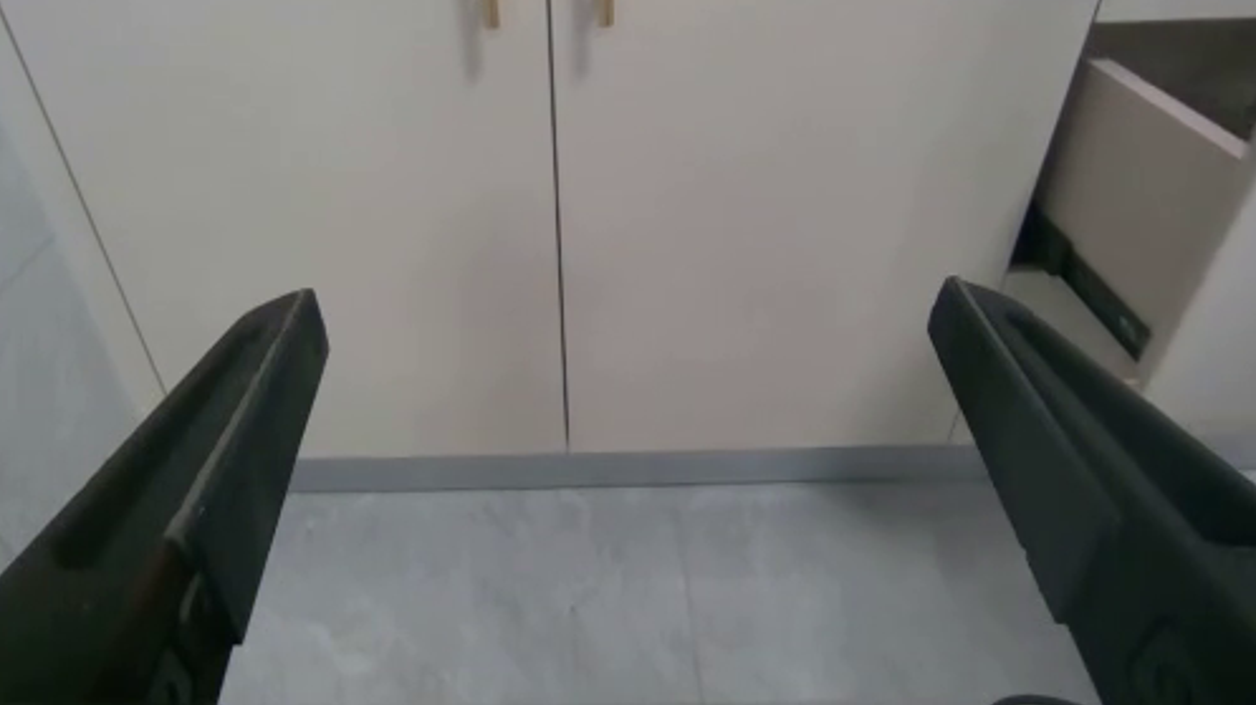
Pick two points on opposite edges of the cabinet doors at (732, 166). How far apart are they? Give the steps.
Real size ≈ 40.7 cm
Opposite edges: (559, 166), (1037, 166)
Size in pixels = 1037 − 559 = 478 px
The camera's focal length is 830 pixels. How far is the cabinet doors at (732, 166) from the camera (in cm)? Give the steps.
Distance = focal length × real size / size in pixels = 830 × 40.7 / 478 = 70.7 cm
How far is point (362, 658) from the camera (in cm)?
86.5
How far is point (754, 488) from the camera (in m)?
1.03
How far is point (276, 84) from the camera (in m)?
0.66
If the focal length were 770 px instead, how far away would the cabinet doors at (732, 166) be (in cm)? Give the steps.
Distance = focal length × real size / size in pixels = 770 × 40.7 / 478 = 65.6 cm
